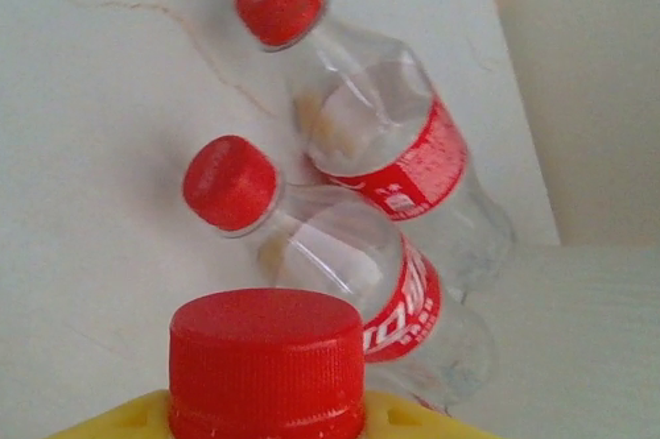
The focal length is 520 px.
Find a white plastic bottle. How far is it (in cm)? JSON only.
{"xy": [379, 131], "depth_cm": 21.5}
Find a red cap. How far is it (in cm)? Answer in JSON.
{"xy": [264, 360], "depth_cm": 6.7}
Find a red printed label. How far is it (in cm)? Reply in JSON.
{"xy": [405, 322], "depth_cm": 21.8}
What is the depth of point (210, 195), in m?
0.166
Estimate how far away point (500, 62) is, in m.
0.454
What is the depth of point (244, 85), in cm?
22.2
